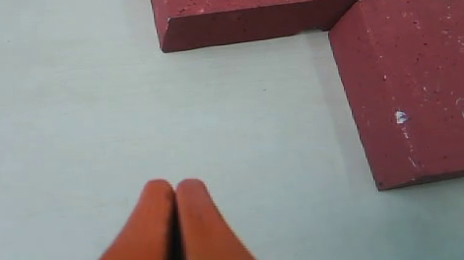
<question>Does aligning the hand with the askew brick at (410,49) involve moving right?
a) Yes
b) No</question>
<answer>a) Yes</answer>
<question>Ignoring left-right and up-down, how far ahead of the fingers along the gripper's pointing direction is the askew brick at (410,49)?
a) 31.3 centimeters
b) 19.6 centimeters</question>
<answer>b) 19.6 centimeters</answer>
